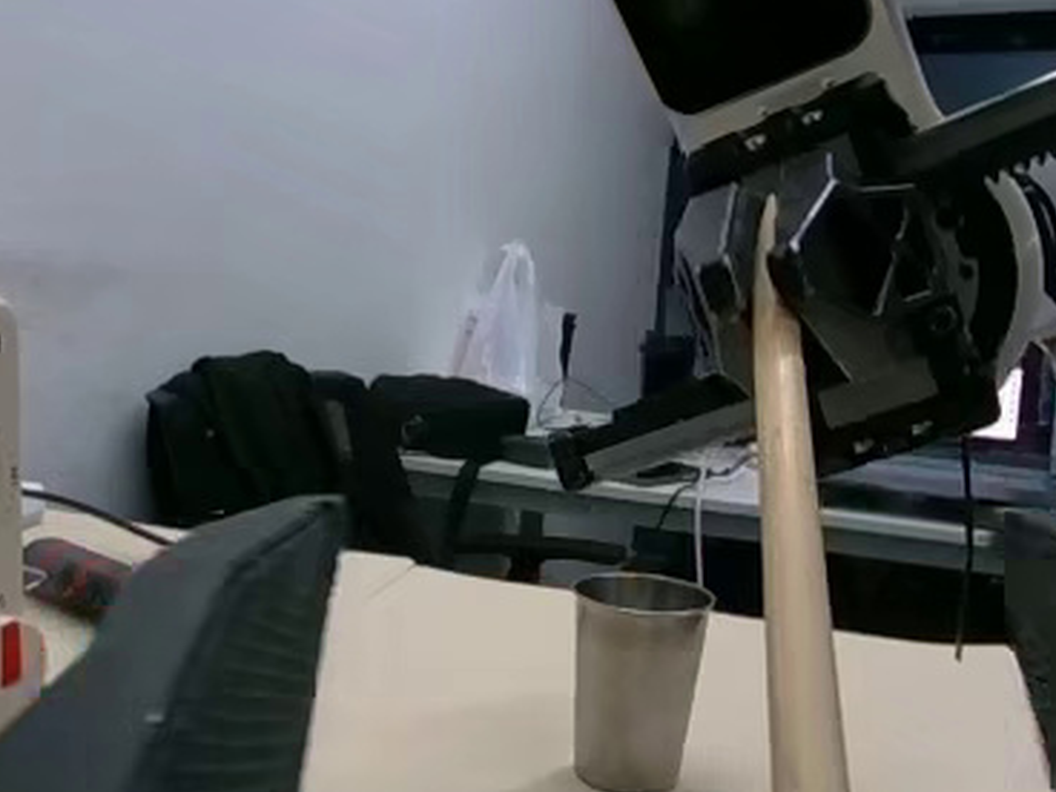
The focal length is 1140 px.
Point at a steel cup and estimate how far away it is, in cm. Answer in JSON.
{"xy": [638, 675], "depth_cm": 48.0}
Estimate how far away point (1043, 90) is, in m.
0.195
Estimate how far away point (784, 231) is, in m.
0.196
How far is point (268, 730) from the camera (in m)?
0.081
